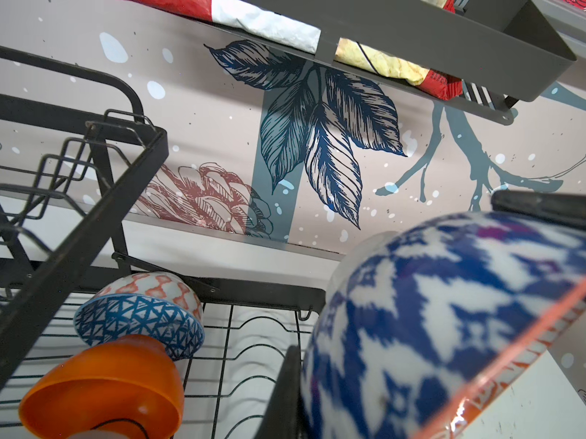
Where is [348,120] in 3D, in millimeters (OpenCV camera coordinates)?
(90, -146, 382)

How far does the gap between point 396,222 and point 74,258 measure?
0.485 metres

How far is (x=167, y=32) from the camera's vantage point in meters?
0.330

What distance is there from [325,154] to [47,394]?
39.5 centimetres

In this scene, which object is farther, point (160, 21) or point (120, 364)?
point (160, 21)

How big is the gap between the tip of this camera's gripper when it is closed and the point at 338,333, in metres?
0.048

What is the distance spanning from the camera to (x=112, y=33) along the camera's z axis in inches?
13.17

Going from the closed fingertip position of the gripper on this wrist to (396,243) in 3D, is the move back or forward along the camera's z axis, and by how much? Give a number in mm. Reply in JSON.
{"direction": "back", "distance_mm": 35}

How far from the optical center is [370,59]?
194 mm

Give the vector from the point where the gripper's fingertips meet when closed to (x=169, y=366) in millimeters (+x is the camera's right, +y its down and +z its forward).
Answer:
(-114, 71, 133)

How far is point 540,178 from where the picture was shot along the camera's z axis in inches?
16.14

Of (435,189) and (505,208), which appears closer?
(505,208)

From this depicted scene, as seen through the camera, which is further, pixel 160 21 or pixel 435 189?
pixel 435 189

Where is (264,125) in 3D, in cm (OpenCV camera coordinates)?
(-4.3, -14.0, 39.4)

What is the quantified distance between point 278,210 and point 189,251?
0.168 m

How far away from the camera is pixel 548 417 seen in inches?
13.58

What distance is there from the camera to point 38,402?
0.679 feet

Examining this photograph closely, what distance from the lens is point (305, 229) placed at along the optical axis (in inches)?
19.97

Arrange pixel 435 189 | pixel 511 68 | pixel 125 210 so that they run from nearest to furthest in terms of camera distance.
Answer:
pixel 125 210
pixel 511 68
pixel 435 189

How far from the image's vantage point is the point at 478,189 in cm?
43.5

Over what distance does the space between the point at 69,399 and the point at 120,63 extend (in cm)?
36.7

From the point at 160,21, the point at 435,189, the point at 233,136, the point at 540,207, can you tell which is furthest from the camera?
the point at 435,189

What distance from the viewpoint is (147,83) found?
0.368m

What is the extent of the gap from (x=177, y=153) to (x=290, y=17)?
313 mm

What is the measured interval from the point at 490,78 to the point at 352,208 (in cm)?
30.3

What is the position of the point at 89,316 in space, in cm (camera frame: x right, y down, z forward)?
(-19.0, 8.5, 25.1)

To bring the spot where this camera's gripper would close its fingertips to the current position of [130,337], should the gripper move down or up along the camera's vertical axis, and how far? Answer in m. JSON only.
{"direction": "down", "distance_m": 0.052}
